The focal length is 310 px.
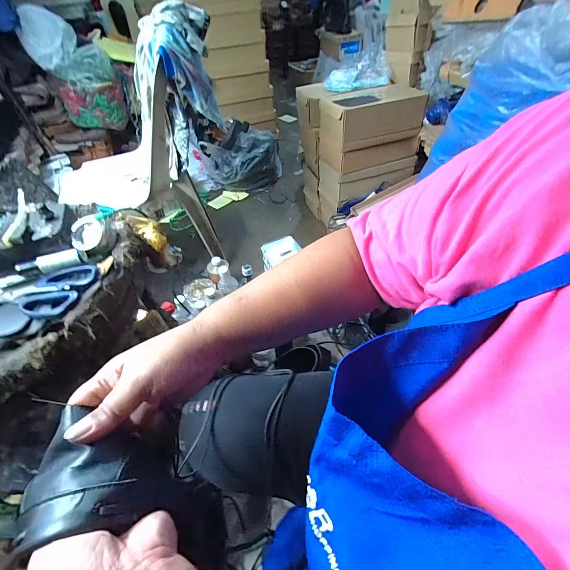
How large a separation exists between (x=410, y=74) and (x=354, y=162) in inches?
15.11

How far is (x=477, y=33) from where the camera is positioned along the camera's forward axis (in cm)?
79.9

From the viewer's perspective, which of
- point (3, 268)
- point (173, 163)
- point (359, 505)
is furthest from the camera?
point (173, 163)

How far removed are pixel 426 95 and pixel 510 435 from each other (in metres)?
1.197

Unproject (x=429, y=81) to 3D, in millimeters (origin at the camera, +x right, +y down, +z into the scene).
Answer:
(492, -691, 1039)

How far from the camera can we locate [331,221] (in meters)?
1.164

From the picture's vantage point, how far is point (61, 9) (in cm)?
151.1

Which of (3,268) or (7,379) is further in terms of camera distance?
(3,268)

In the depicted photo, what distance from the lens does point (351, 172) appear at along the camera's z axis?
108.0 cm

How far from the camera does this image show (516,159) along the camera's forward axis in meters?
0.174

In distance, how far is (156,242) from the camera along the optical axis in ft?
1.682

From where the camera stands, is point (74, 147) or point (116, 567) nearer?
point (116, 567)

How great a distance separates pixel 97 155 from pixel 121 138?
231 mm

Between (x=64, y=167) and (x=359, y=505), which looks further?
(x=64, y=167)

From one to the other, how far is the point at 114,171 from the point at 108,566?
1183 millimetres

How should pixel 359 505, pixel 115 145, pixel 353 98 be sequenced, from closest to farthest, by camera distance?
1. pixel 359 505
2. pixel 353 98
3. pixel 115 145

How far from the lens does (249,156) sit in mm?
1540

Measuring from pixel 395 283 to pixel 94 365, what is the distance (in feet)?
1.278

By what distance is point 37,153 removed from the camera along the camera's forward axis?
1325mm

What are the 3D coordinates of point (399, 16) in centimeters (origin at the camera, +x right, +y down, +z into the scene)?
(38.4, -90.3, 102.7)

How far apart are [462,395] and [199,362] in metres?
0.199

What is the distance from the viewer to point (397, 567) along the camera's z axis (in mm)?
157

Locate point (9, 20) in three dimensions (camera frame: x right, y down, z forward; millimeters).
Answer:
(-1005, -963, 1113)
